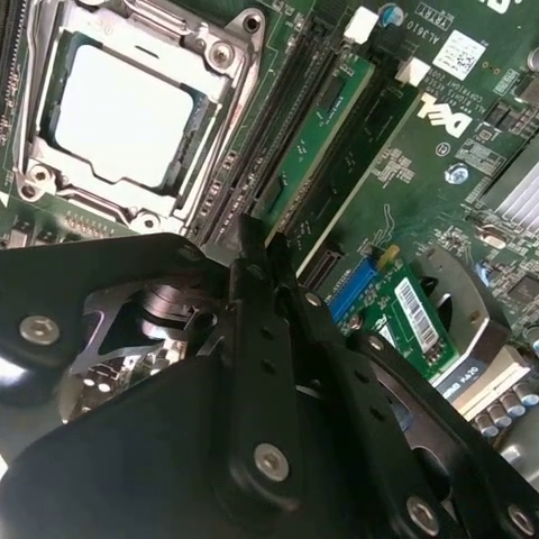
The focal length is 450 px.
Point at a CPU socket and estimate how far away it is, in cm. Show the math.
Position in the image: (140, 87)
Edge pixels: (25, 101), (236, 124)
Apparent size = √((236 - 25)² + (124 - 101)²) = 212 px
Actual size ≈ 7.8 cm
Depth = focal length × actual size / apparent size = 450 × 7.8 / 212 = 16.6 cm
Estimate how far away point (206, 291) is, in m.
0.12
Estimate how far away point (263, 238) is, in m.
0.15
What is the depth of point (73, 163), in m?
0.17
